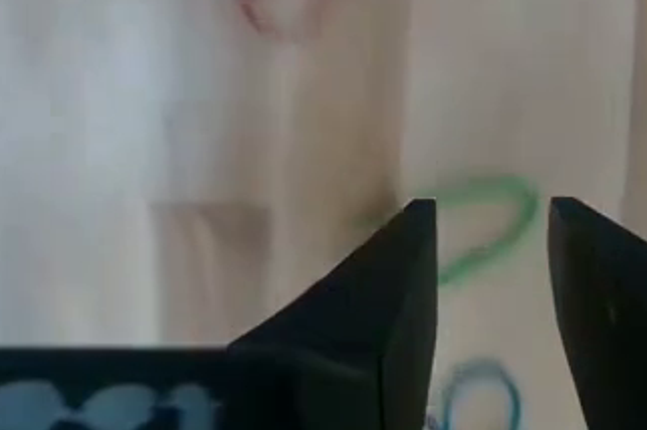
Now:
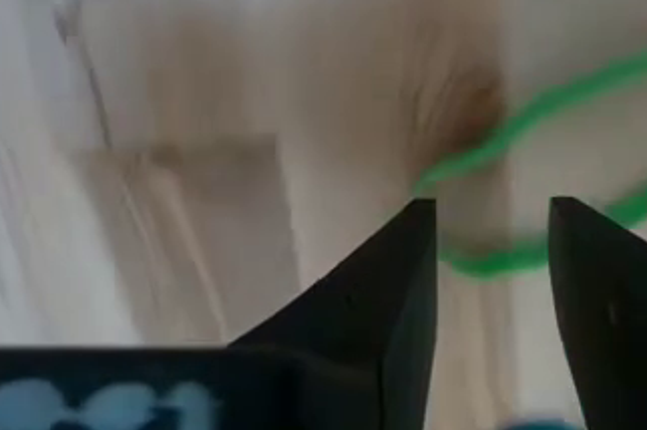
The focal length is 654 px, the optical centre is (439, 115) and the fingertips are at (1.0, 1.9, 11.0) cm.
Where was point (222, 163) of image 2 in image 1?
[238, 220]
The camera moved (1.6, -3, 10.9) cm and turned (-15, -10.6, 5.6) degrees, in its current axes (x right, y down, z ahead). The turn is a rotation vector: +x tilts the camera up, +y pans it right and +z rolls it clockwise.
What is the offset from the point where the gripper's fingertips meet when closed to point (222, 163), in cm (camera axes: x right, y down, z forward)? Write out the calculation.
Same point in image 1: (238, 220)
Lens distortion: small
Without the rotation = (238, 220) rotated by (15, 10.6, -5.6) degrees = (369, 59)
Shift in x = 369 − 222 = 147 px
Pixels from centre = 369 − 439 = -70 px
Depth = (focal length × move right − pixels from centre × move ahead) ÷ shift = (654 × 1.6 − (-70) × 10.9) ÷ 147 = (1046.4 − (-763)) ÷ 147 = 1809.4 ÷ 147 = 12.3 cm
Right of the camera = (x − centre x) × depth ÷ focal length = (222 − 439) × 12.3 ÷ 654 = -4.1 cm
Down from the camera = (y − centre y) × depth ÷ focal length = (163 − 115) × 12.3 ÷ 654 = 0.9 cm
From the fingertips = (right, down, depth) − fingertips = (-4.1, 0.9, 12.3) − (1.0, 1.9, 11.0) = (-5.1, -1.0, 1.3) cm
Between the fingers? no
